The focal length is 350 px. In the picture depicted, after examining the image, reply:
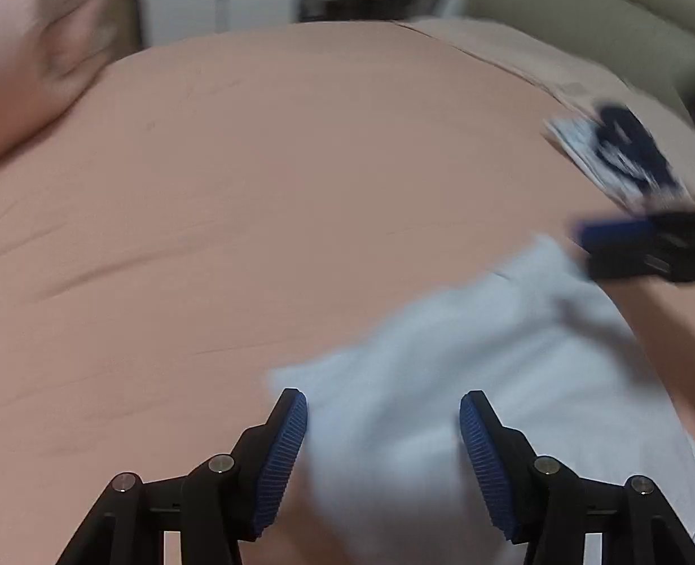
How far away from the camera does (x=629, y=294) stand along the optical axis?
217 millimetres

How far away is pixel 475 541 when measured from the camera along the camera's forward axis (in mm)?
112

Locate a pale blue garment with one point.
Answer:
[443,372]

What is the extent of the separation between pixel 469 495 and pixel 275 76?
1.815 ft

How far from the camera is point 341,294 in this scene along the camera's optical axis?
0.207m

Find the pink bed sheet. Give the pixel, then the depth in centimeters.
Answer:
(273, 174), 28.3 centimeters

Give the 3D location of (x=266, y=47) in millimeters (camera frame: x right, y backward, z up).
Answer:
(-182, -597, 491)

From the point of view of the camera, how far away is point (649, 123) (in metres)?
0.475

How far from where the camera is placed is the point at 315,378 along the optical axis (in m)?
0.169

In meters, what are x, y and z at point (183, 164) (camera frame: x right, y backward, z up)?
(-0.159, -0.295, 0.113)

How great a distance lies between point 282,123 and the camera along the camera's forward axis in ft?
1.141

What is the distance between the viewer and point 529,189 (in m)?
0.296

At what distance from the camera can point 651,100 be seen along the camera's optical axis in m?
0.531

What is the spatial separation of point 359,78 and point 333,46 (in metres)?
0.234

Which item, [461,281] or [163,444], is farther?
[461,281]

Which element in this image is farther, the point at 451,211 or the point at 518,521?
the point at 451,211

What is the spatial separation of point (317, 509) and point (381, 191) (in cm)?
22.9

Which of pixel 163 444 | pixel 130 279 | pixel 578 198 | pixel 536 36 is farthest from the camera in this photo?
pixel 536 36

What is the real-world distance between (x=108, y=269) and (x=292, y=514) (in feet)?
0.678
